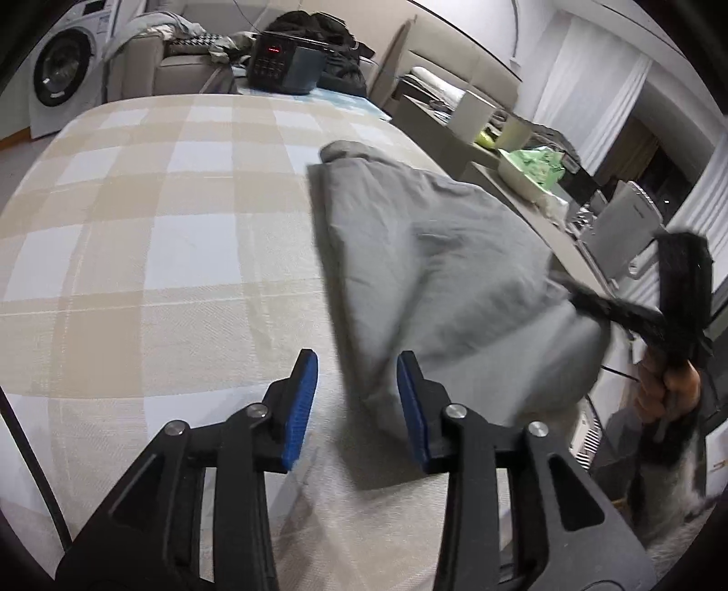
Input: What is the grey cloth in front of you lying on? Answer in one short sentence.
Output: The grey cloth is lying on a surface with a beige-and-white checked cover.
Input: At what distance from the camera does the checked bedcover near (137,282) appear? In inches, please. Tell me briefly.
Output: 6.3 in.
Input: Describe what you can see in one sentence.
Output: A piece of grey fabric lies partly over the edge of a surface with a beige-and-white checked cover, with black gripper jaws with blue pads in front, another gripper held by a hand at the right, and a washing machine and furniture in the background.
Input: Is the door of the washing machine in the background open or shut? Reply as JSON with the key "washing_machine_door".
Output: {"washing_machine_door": "shut"}
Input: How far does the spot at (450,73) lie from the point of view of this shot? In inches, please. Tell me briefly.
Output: About 96.1 in.
